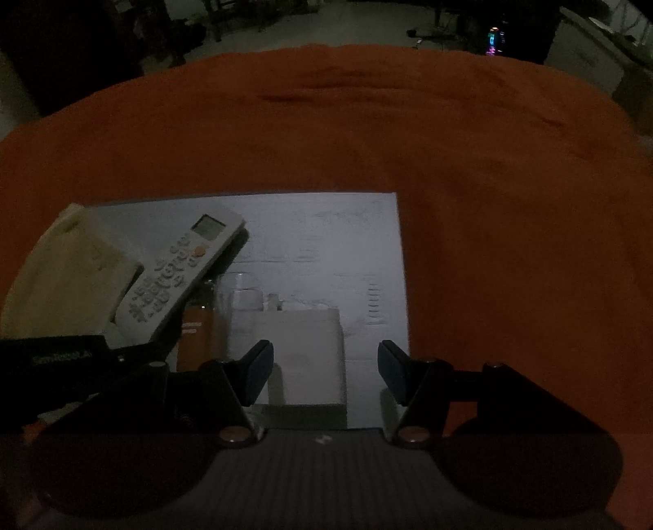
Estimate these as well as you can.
Comparing how far the orange bottle seen at column 198, row 330 and the orange cloth seen at column 367, row 135 are from the camera, the nearer is the orange bottle.
In this image, the depth of pixel column 511, row 91 is roughly 0.36m.
Comparing how far the white remote control seen at column 180, row 269 and the white sheet seen at column 327, row 232 are from the camera, the farther is the white sheet.
The estimated depth of the white box seen at column 302, row 351 from the camera is 0.17m.
In this photo, of pixel column 195, row 107 and pixel column 587, row 279, the one closer to the camera is pixel column 587, row 279.
Of pixel column 186, row 103 and pixel column 370, row 303, the one farther from the camera is pixel column 186, row 103.
